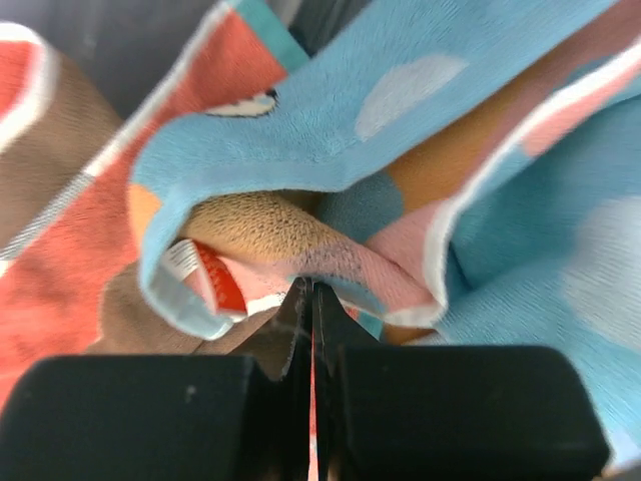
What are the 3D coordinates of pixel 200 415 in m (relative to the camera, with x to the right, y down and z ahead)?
(-0.010, 0.014, 0.031)

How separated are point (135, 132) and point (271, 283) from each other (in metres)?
0.083

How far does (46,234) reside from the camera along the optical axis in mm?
157

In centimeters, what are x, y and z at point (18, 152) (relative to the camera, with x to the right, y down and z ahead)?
(-10.8, -3.2, 13.9)

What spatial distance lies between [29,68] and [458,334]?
0.173 meters

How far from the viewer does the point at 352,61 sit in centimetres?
15.3

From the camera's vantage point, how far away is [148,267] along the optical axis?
138 mm

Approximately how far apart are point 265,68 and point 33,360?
7.23 inches

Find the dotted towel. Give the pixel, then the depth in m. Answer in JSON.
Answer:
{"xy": [481, 111], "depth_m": 0.133}

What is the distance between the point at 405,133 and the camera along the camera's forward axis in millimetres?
133

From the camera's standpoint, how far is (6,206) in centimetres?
14.8

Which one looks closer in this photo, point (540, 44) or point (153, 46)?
point (540, 44)

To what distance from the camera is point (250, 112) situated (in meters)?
0.153

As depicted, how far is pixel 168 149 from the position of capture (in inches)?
5.32

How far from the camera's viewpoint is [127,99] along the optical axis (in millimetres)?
178

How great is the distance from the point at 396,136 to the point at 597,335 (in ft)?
0.278

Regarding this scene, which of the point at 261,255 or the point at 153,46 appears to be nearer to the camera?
the point at 261,255

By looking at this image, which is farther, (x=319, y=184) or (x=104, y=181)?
(x=104, y=181)
